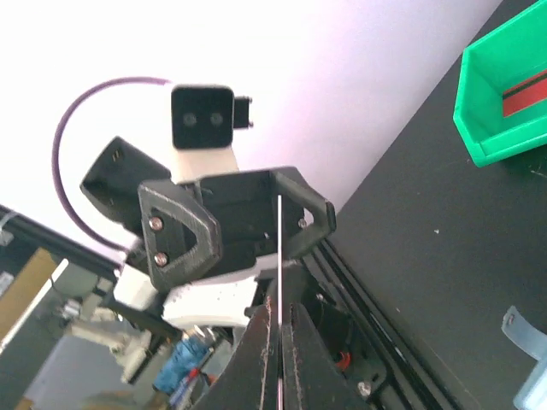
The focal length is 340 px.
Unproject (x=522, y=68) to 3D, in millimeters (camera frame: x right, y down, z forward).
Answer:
(344, -187, 450)

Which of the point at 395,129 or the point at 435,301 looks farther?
the point at 395,129

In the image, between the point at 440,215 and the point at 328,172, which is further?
the point at 328,172

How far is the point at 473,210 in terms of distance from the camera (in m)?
0.41

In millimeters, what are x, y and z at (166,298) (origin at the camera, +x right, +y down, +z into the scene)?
(-169, 150, 542)

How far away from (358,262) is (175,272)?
407mm

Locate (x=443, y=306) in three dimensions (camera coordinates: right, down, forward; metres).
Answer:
(0.193, 0.112, 0.370)

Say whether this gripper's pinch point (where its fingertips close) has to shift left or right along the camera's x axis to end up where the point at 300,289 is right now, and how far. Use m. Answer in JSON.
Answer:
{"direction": "right", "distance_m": 0.034}

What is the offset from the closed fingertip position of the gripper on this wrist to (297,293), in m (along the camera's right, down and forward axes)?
(0.029, 0.070, 0.302)

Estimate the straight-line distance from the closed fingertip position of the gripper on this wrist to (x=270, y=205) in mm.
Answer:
151

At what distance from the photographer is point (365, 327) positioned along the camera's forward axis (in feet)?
1.45

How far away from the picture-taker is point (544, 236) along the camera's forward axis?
1.054 feet

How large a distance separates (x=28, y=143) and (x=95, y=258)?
0.25 m

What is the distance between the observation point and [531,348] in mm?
273

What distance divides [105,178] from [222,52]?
17.18 inches

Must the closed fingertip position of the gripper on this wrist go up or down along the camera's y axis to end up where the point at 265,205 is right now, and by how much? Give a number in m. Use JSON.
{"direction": "up", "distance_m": 0.034}

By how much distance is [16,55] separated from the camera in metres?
0.56

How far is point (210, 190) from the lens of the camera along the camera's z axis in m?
0.22

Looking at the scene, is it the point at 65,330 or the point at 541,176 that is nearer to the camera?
the point at 541,176

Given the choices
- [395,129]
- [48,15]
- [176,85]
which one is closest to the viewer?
[176,85]

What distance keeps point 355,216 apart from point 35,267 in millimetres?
747

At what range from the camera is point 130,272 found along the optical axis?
0.45 m

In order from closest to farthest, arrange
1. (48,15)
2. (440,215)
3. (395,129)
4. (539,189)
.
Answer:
(539,189) → (440,215) → (48,15) → (395,129)

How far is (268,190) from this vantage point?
23.9 centimetres

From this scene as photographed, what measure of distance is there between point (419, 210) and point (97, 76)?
1.923 ft

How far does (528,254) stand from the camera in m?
0.32

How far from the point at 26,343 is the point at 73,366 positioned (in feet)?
2.77
